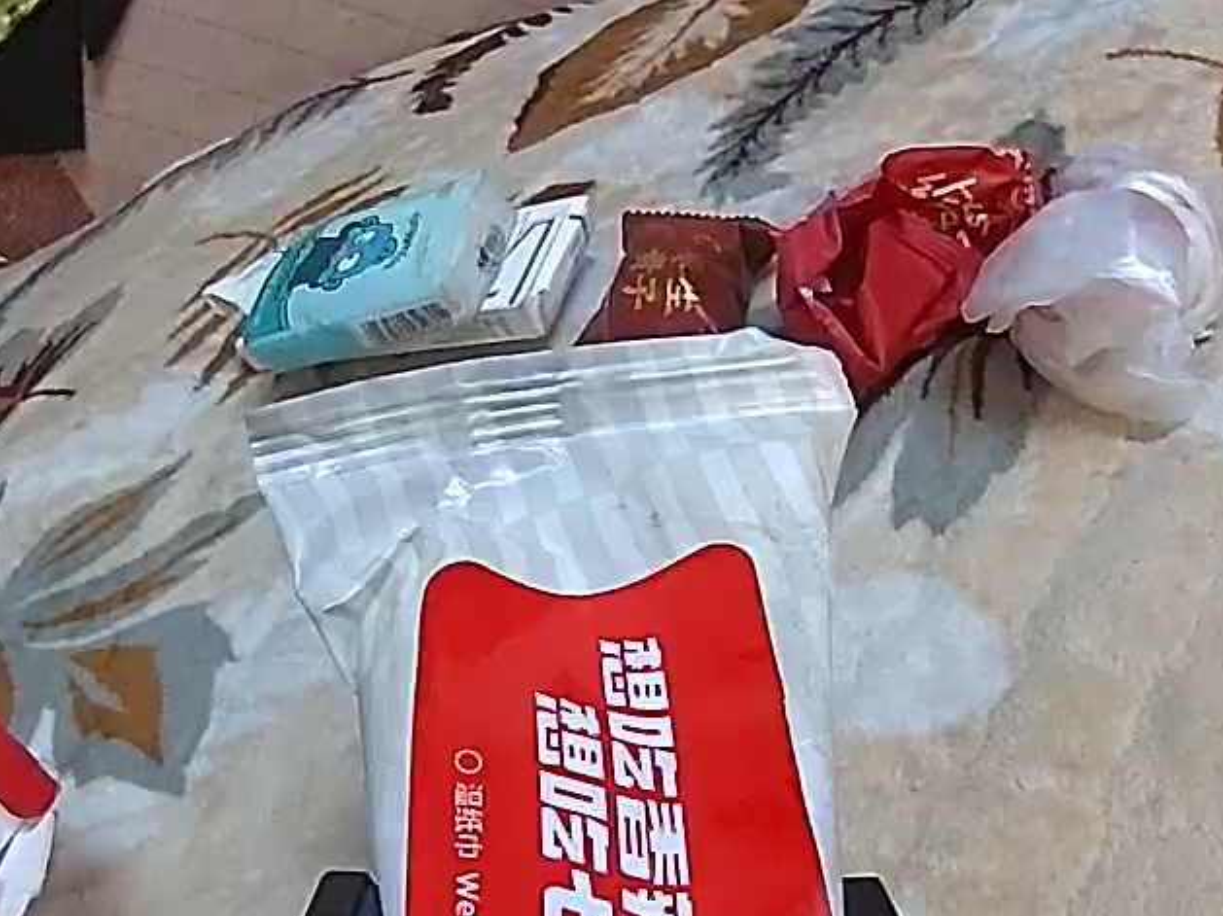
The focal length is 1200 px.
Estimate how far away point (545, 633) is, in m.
0.12
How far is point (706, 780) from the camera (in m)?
0.11
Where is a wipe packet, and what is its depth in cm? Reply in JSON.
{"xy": [566, 572], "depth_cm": 12.6}
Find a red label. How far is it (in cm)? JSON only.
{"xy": [609, 800], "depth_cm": 10.9}
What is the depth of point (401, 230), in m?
0.33
